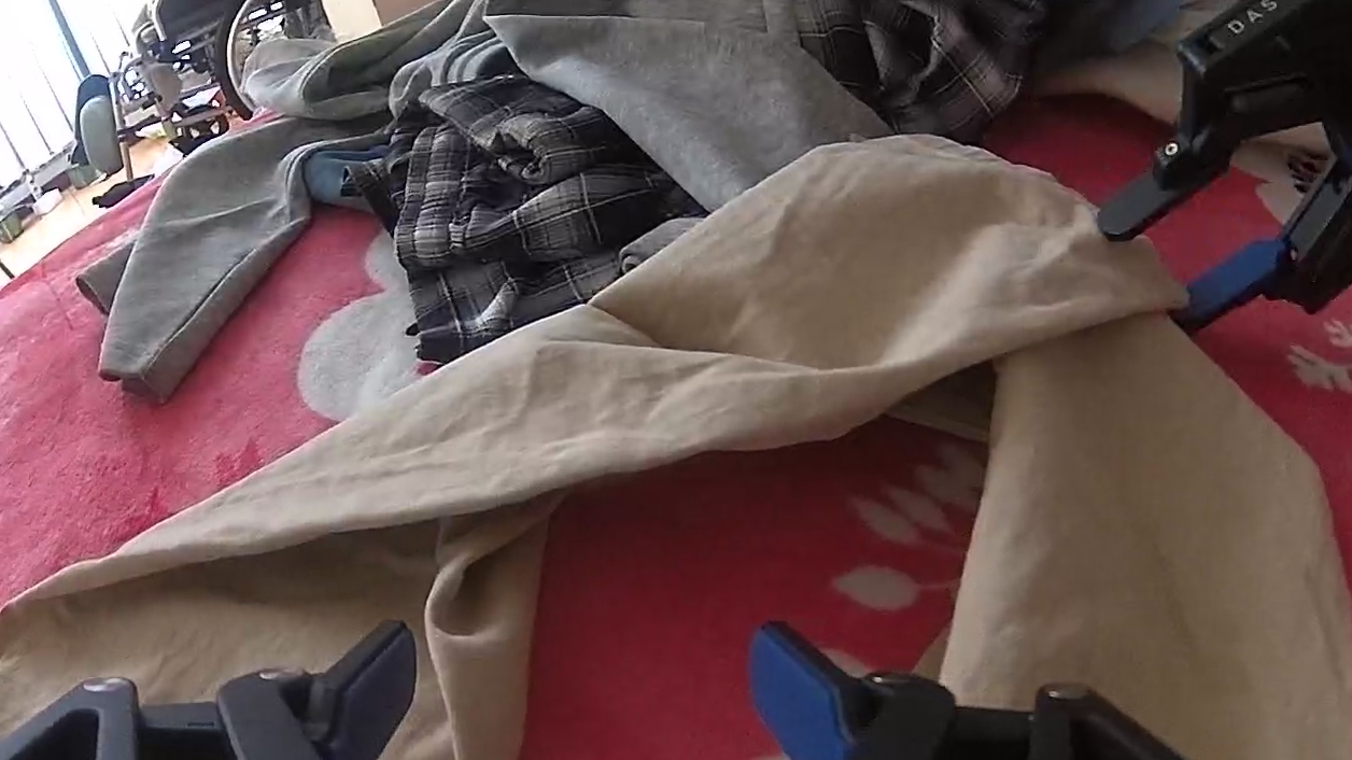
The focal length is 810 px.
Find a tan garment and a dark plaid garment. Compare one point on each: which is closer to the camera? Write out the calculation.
Tan garment: at (1152, 550), depth ≈ 17.1 cm
Dark plaid garment: at (511, 196), depth ≈ 36.7 cm
Compare the depths: 17.1 < 36.7
Closer: tan garment
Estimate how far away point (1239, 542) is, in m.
0.165
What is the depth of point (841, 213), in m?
0.243
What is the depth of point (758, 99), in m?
0.341
